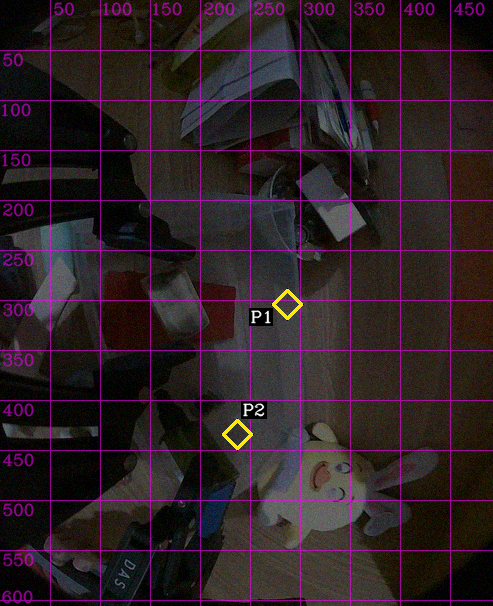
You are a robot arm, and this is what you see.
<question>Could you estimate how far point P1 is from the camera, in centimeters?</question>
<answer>20.6 centimetres</answer>
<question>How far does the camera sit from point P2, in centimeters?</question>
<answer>26.0 centimetres</answer>
